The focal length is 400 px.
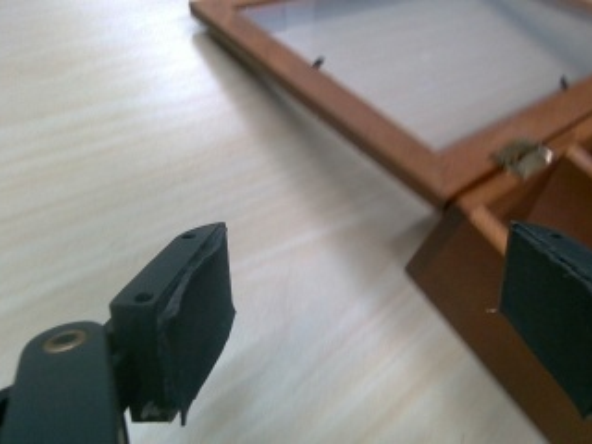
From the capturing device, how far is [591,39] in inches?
12.53

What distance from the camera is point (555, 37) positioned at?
0.31 m

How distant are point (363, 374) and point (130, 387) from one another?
103mm

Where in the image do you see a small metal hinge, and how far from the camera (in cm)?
(520, 156), 14.7 cm

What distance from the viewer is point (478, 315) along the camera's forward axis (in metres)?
0.15

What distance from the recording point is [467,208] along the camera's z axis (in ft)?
0.42

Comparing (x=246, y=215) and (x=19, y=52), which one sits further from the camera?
(x=19, y=52)

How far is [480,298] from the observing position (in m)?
0.14

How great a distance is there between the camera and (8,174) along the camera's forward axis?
6.92 inches

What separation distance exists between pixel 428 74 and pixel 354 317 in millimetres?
177

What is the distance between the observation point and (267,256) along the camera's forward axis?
170 millimetres

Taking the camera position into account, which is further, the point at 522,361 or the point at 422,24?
the point at 422,24

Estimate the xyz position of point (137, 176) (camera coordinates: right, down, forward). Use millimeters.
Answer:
(-69, -20, 183)

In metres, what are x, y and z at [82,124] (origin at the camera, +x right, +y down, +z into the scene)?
(-0.099, -0.045, 0.195)

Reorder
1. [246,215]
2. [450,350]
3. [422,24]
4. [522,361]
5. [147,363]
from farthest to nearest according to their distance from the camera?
[422,24], [246,215], [450,350], [522,361], [147,363]

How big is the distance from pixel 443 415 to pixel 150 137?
173mm

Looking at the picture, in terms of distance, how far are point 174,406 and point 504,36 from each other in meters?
0.34

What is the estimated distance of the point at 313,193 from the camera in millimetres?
191
